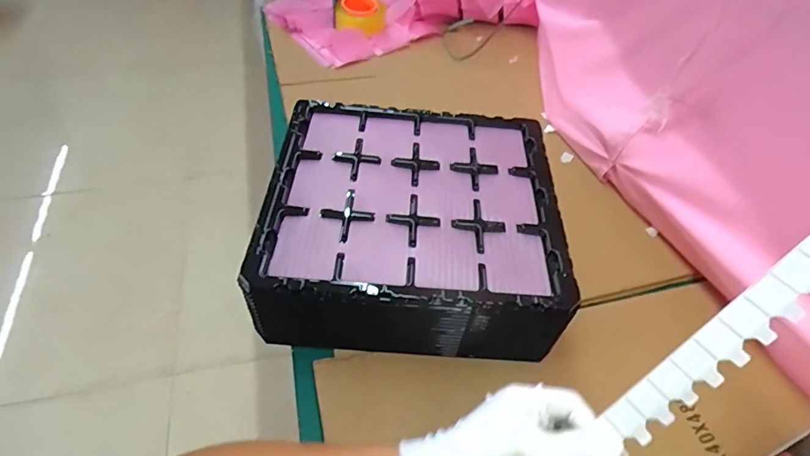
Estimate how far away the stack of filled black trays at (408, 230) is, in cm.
65.5
